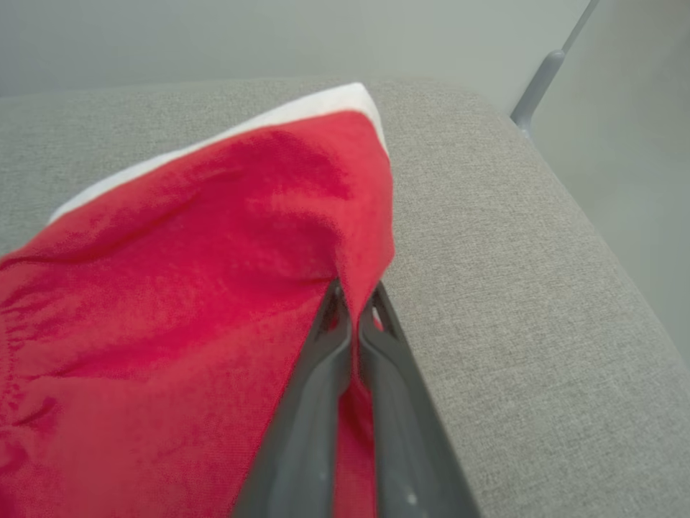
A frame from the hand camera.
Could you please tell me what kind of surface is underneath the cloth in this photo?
The cloth is on top of a flat grey surface with a woven, fabric-like texture.
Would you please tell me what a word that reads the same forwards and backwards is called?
A word that reads the same forwards and backwards is called a palindrome.
I'd like the distance from the camera to the spot at column 526, row 355. (Unit: cm) Just the number.
18.6
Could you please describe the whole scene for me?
Two dark gripper fingers are pinching a red cloth, with a white edge of fabric showing behind it. Beneath is a grey, textured surface with a rounded corner. Beyond it is a plain, pale grey background, with a thin grey rod-like object at the upper right.
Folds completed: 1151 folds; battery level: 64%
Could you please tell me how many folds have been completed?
1151 folds
checking depth order, the spot at column 92, row 111 or the red garment at column 169, row 287 nearer the camera?
red garment at column 169, row 287
So how far away from us is the spot at column 448, row 159 in this picture, in cm? Just the number.
25.9
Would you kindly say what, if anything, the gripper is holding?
The gripper is pinching a piece of red fabric between its two dark fingers.
What depth does the camera see the spot at column 491, row 473 at, in cm? Just the number.
15.5
